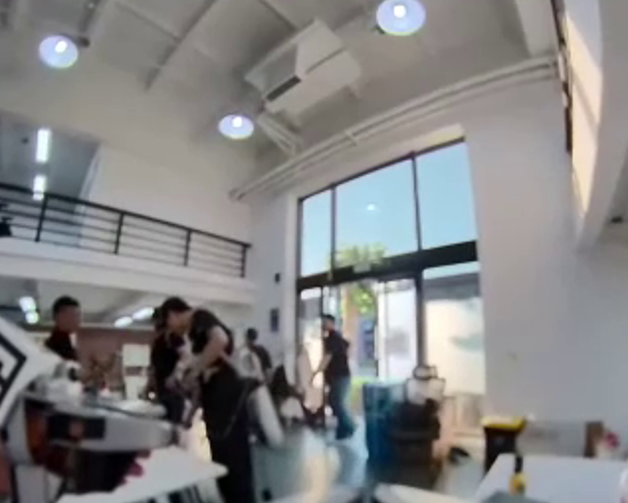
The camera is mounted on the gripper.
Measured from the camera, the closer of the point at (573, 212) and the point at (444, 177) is the point at (573, 212).
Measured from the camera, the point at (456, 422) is 3.2 meters away.
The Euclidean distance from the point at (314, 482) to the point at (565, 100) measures 4.7 meters.
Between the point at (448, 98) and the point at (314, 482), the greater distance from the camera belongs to the point at (448, 98).
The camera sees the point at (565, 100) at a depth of 2.4 meters.
